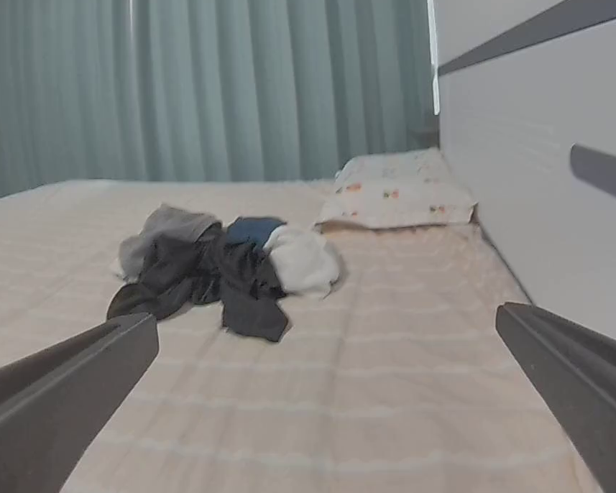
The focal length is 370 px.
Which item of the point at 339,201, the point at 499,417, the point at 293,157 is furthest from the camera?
the point at 293,157

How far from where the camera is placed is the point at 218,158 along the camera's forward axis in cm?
199.9

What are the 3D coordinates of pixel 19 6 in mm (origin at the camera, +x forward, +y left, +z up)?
(1895, 2160, 1565)

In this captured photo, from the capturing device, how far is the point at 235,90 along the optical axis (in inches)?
72.13

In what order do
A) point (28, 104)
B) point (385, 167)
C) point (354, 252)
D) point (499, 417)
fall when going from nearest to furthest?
point (499, 417)
point (354, 252)
point (385, 167)
point (28, 104)

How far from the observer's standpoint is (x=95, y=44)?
1882 mm

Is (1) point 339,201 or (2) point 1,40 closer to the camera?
(1) point 339,201

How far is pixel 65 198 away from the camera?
1.493 m

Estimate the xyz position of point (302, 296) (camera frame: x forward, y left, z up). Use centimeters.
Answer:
(70.4, 1.1, -9.2)

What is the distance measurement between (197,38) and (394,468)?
2.048m

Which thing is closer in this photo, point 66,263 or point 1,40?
point 66,263

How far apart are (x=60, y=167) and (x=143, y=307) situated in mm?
2259

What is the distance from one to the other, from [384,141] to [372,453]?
5.491 feet

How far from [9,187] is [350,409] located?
3.194 m

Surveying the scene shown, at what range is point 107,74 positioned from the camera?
1942 mm

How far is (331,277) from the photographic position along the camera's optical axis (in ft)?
2.313

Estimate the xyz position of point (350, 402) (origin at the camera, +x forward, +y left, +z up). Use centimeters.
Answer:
(45.4, -4.9, -19.0)

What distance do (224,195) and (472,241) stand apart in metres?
0.982

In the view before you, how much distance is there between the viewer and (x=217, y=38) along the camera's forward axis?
173.6 centimetres

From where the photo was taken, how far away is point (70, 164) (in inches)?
88.67

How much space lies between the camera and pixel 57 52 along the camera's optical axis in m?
1.960

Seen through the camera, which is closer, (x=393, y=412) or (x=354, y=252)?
(x=393, y=412)

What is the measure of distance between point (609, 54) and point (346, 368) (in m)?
0.479
